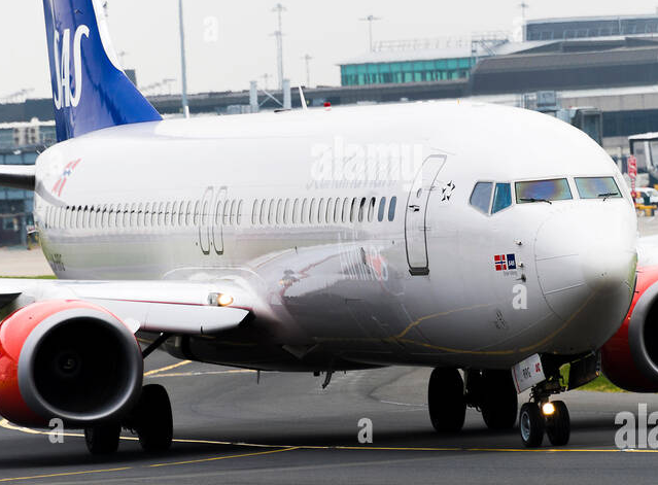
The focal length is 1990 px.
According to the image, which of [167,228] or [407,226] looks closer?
[407,226]

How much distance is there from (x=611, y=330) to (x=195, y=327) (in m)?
6.91

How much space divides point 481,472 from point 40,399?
6558 millimetres

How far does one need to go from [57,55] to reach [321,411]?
1076cm

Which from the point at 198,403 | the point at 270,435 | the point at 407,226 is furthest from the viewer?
the point at 198,403

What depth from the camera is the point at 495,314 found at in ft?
80.0

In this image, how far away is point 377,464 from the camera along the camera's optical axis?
25.1m

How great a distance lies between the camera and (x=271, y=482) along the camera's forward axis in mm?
23548

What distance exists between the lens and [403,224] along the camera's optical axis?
25892mm

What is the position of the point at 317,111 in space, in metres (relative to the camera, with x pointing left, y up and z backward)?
(0.18, 2.07, -31.48)

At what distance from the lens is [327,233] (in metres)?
27.8

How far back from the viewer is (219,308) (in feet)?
95.2

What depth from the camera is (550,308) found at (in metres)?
23.7

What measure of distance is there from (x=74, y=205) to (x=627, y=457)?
1573 cm

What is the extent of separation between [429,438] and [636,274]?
14.3 ft

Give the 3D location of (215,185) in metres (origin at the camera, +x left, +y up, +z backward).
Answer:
(1.81, 0.90, -31.76)

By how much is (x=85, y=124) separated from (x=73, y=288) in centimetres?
1170

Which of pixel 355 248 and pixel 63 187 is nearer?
pixel 355 248

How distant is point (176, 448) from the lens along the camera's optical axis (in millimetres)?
29489

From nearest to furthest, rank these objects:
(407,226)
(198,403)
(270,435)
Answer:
(407,226) → (270,435) → (198,403)

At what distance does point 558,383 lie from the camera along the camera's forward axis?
25573 mm

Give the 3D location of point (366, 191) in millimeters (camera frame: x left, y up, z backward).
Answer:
(-505, 702, -27066)
